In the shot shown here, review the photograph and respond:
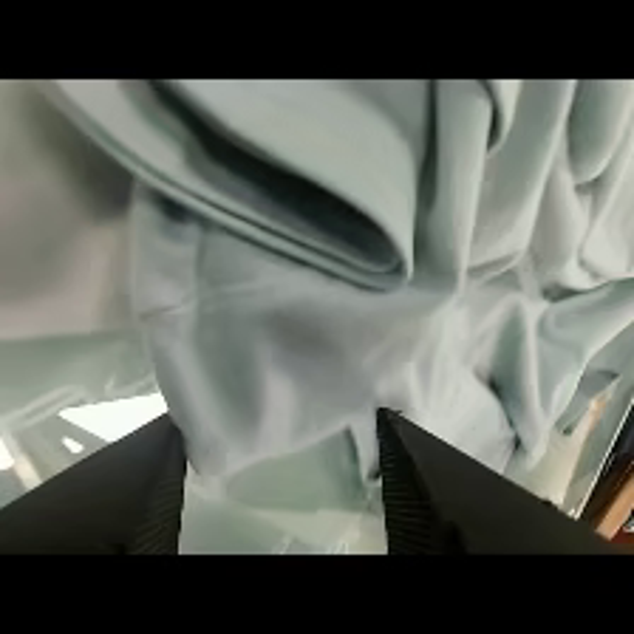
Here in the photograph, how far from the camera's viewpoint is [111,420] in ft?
0.634

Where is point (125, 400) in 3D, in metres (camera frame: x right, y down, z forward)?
(-0.048, 0.021, 0.194)

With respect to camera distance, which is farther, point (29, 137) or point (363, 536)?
point (363, 536)

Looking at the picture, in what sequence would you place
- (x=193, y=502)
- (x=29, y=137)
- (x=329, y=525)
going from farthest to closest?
(x=329, y=525) → (x=193, y=502) → (x=29, y=137)

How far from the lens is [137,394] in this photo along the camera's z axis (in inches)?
7.73

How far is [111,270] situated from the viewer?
173mm

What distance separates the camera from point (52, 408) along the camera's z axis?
0.177 metres

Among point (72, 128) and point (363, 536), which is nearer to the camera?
point (72, 128)

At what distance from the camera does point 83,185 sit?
0.157m

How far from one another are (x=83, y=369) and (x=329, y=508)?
17.6cm

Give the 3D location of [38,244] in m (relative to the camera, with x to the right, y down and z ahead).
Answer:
(-0.059, -0.019, 0.155)

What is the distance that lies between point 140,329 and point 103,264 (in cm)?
2.4

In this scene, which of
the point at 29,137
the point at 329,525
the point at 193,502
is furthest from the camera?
the point at 329,525

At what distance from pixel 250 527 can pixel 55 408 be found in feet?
0.408

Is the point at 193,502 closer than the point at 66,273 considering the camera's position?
No

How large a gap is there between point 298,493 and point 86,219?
0.172 metres

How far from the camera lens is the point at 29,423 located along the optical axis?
173mm

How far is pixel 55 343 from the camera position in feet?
0.555

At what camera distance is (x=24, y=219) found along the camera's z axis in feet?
0.492

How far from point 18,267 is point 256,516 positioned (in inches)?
6.28

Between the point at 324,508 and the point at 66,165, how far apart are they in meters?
0.214

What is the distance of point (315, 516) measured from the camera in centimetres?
31.4

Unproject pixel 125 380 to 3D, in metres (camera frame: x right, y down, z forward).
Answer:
(-0.048, 0.015, 0.191)
